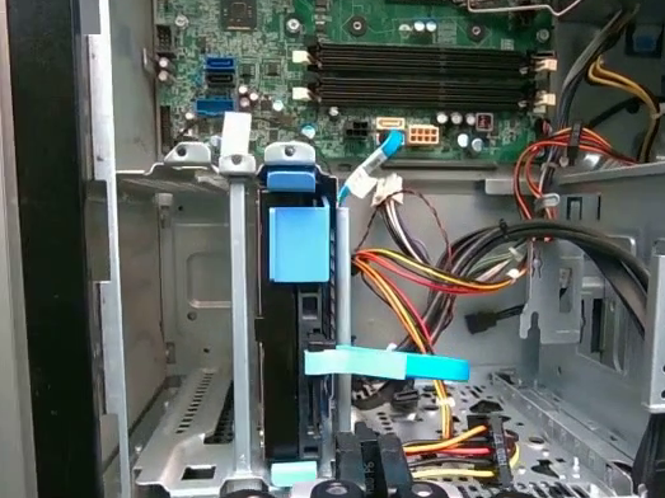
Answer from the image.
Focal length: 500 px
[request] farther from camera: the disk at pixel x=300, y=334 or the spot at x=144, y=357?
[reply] The spot at x=144, y=357.
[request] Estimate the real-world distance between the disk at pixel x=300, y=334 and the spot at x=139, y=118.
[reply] 16.3 centimeters.
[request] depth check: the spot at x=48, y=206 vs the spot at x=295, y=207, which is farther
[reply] The spot at x=295, y=207.
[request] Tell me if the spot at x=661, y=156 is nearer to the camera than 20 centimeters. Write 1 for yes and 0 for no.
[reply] 0
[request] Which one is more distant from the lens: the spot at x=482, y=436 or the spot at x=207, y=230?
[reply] The spot at x=207, y=230.
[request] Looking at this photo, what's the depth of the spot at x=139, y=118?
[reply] 27.1 centimeters.
